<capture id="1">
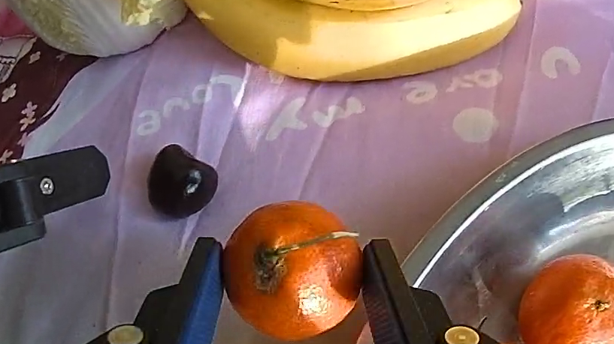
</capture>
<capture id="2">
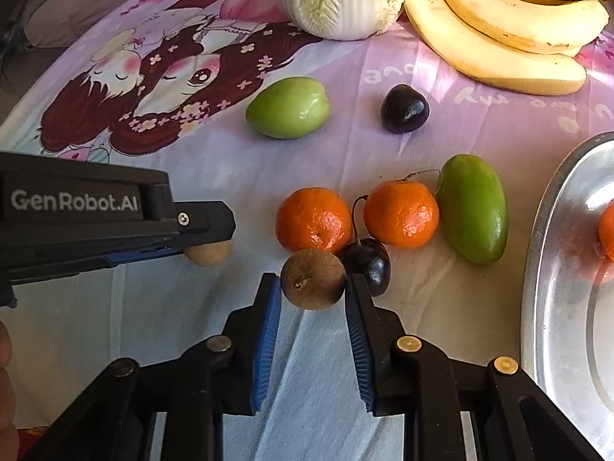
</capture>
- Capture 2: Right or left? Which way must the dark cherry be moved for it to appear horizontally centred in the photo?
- left
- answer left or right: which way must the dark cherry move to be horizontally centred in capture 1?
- right
